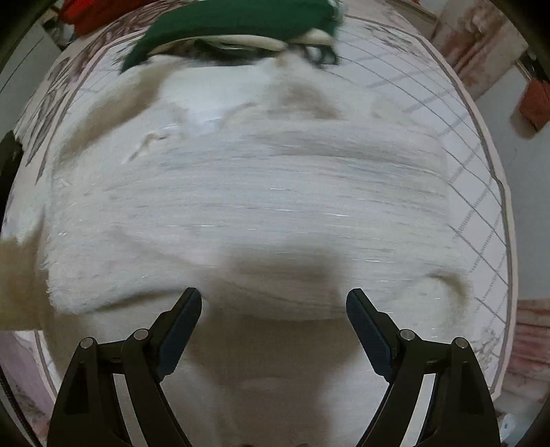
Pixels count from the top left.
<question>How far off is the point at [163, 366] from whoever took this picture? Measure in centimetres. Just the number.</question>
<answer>6.1</answer>
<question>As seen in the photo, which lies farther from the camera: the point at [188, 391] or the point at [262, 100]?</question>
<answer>point at [262, 100]</answer>
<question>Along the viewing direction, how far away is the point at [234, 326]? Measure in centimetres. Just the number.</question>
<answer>12.3</answer>
